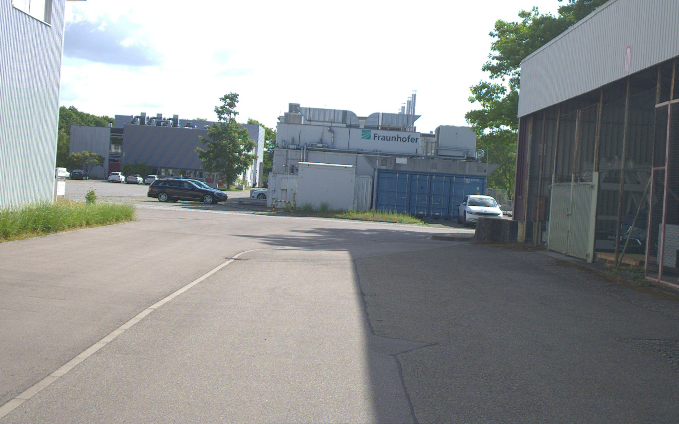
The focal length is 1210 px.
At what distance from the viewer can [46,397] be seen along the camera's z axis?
8.70 metres

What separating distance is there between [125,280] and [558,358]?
812 centimetres

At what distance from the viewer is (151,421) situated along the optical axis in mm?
7833

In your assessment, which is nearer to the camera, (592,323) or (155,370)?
(155,370)

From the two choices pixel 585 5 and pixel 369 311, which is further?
pixel 585 5

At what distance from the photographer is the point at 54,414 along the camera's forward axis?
803 cm

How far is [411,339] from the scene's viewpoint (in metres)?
12.4

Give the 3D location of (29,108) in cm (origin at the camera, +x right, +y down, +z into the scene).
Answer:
(-842, -270, 3320)

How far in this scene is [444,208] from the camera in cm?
6610

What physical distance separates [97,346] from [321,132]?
202 feet

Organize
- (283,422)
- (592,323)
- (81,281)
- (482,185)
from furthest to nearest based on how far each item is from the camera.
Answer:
(482,185), (81,281), (592,323), (283,422)

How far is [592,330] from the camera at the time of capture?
1404 centimetres

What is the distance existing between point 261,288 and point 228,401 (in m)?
9.27

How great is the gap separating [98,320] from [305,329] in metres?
2.18

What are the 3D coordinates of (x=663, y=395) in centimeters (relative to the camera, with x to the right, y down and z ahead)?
(260, 148, 963)

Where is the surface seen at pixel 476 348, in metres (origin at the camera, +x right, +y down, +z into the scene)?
(1.37, 1.38, 11.93)

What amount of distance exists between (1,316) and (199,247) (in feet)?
49.4

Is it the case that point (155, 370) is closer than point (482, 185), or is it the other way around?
point (155, 370)

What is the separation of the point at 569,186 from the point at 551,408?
23583 millimetres

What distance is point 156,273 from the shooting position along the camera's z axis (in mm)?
19457

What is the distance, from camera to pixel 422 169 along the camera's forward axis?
66.0 metres

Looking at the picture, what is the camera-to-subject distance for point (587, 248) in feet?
94.9

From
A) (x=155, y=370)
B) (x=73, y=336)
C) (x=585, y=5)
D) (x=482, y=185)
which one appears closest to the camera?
(x=155, y=370)
